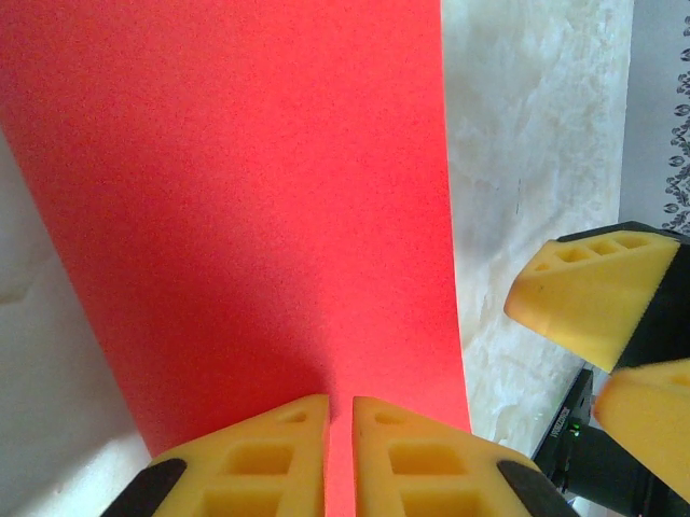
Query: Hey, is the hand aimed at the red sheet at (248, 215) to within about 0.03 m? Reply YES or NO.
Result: NO
